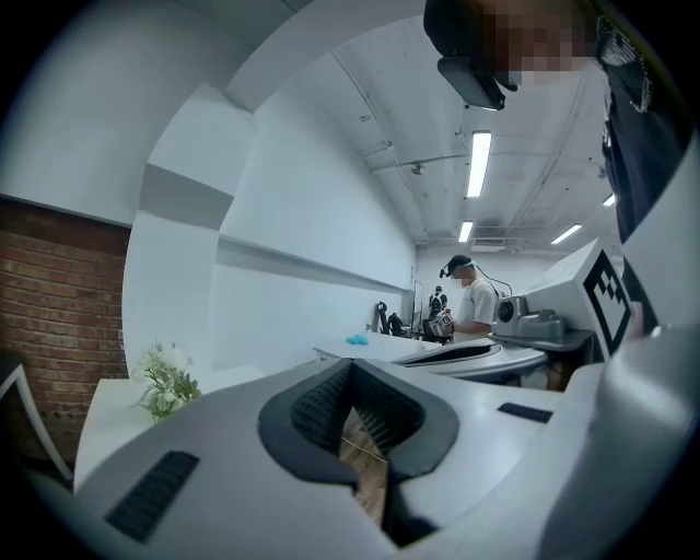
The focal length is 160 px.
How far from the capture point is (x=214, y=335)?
0.790 meters

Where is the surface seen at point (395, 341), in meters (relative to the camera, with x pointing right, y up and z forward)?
(0.478, -0.648, 1.681)

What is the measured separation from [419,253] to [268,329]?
476.4 centimetres

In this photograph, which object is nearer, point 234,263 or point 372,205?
point 234,263

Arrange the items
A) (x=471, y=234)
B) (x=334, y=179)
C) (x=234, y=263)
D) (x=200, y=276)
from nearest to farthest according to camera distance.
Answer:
(x=200, y=276)
(x=234, y=263)
(x=334, y=179)
(x=471, y=234)

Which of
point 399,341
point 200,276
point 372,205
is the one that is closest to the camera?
point 200,276

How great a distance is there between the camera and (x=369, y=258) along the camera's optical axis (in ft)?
7.093

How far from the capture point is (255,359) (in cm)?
101.9

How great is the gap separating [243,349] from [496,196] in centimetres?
442.9

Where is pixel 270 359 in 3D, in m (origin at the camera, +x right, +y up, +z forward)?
(-0.615, -0.599, 1.131)

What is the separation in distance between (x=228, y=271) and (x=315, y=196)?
2.915ft

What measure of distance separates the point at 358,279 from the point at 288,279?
1.144 metres

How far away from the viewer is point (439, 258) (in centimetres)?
455.5

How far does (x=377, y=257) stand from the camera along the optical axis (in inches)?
95.24

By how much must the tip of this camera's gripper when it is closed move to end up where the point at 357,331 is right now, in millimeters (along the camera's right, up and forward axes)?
(82, -660, 2162)

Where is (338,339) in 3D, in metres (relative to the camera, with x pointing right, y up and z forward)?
(-0.127, -0.605, 1.660)

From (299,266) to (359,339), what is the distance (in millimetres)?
883

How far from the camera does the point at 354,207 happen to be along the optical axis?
1.826 metres

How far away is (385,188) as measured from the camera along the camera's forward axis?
8.600 ft

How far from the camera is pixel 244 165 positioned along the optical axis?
608 mm

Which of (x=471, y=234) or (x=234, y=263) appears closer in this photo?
(x=234, y=263)

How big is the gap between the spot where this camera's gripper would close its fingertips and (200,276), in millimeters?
865

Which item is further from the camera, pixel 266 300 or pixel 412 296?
pixel 412 296

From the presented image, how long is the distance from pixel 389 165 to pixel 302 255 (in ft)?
6.218

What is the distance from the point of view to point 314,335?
1543 millimetres

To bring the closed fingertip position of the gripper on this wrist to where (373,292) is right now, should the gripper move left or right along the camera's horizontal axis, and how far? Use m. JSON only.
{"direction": "right", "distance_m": 0.367}

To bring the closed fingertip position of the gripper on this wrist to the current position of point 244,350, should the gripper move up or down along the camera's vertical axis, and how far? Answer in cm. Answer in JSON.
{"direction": "down", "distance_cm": 41.2}
